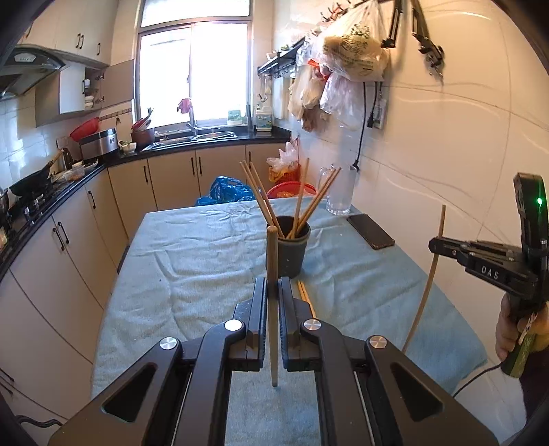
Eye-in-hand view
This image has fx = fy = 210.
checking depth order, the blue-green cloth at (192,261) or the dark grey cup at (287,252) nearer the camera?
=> The dark grey cup
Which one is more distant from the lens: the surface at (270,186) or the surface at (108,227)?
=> The surface at (270,186)
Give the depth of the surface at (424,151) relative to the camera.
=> 480 mm
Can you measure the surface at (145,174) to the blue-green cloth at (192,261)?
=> 1243 mm
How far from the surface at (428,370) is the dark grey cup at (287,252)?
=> 336 mm
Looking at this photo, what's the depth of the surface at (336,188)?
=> 616 mm
